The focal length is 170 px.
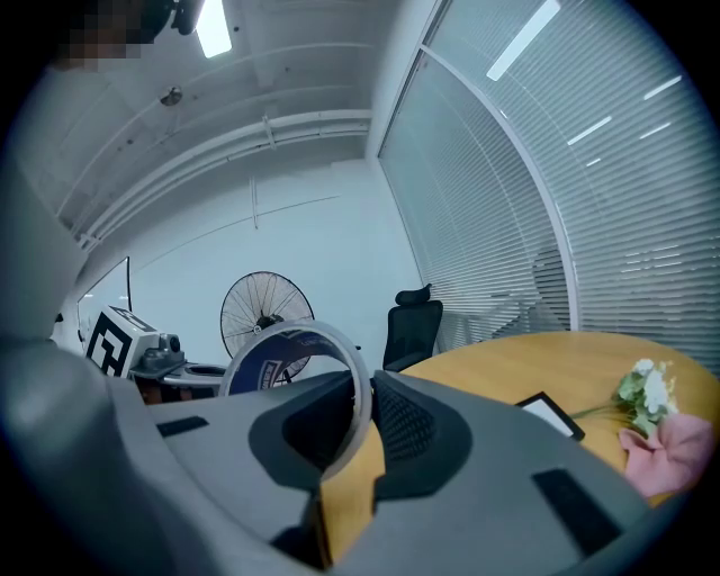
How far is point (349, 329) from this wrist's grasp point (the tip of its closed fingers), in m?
1.40

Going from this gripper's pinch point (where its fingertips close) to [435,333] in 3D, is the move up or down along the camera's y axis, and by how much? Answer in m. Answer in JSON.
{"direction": "down", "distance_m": 0.220}

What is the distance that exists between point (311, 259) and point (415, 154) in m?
1.17

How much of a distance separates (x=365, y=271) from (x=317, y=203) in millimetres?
832

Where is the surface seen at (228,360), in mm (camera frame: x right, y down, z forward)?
(-1269, 677, 1310)

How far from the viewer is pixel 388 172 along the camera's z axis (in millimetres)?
1345

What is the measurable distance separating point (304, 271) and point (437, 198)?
118.6 cm

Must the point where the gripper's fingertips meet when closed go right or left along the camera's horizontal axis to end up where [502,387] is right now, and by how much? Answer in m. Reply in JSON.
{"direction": "right", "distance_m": 0.369}

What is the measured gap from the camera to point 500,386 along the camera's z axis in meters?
0.34

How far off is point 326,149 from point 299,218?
0.98m

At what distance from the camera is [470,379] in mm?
420

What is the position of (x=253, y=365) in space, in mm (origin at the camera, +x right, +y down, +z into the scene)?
(-81, 56, 109)

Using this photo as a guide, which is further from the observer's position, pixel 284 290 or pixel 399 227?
pixel 399 227

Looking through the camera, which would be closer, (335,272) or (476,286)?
(476,286)

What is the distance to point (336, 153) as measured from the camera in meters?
1.63

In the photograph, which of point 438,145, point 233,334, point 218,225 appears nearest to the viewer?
point 438,145

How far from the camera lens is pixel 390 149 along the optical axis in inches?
46.43

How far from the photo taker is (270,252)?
1.44 meters

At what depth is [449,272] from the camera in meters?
1.04

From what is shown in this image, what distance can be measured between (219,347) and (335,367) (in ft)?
3.77

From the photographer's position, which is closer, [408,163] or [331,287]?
[408,163]

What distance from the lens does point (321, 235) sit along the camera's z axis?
1.51 meters

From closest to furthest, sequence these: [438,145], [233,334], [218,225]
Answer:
[438,145] → [233,334] → [218,225]

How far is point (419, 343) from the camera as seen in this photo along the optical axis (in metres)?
1.06

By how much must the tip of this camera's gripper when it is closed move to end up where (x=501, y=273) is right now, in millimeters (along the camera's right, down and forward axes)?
(668, -128, 567)

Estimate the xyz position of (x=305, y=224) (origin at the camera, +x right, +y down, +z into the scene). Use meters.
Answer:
(-0.533, -0.617, 1.503)

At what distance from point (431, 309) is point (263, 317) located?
1.13 m
